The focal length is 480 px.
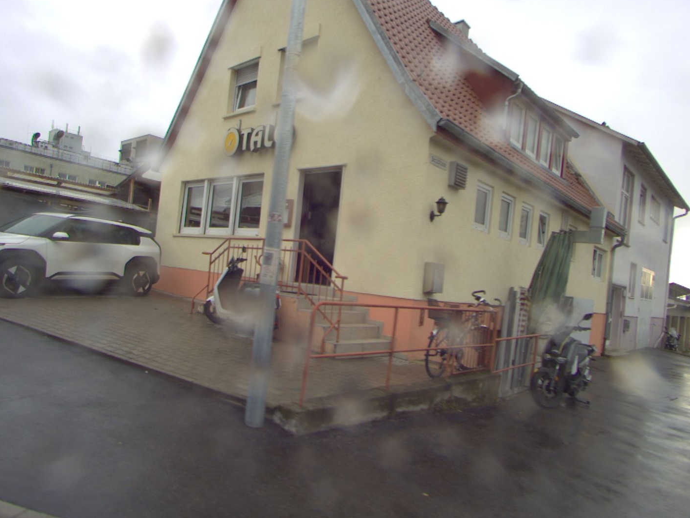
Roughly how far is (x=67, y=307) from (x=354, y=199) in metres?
5.26

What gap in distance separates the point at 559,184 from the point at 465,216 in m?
5.07

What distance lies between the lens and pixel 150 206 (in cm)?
1330

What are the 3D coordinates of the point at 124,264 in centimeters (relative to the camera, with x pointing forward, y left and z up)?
(1002, 468, -11)

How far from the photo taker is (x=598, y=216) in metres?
12.9

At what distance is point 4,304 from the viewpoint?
24.6ft

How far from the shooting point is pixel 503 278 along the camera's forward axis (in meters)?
9.98

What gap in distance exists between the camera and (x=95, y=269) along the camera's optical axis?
30.9 ft

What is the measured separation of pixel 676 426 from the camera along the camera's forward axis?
7444 millimetres

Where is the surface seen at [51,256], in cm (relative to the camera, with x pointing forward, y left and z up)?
(858, 539, 4)

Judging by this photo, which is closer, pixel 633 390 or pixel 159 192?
pixel 633 390

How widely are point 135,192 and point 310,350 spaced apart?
30.8 ft

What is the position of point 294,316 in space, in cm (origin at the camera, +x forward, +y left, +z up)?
(734, 78, -84)

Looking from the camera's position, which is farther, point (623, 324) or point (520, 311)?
point (623, 324)

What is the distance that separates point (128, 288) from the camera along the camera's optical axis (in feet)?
33.5

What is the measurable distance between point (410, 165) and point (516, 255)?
388cm

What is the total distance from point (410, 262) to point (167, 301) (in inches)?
228

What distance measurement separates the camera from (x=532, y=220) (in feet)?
36.4

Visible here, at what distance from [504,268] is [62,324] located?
798cm

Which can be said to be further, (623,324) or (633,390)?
(623,324)

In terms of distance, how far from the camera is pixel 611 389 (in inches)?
384

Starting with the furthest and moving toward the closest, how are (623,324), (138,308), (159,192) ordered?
1. (623,324)
2. (159,192)
3. (138,308)

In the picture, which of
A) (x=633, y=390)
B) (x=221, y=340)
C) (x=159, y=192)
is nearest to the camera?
(x=221, y=340)
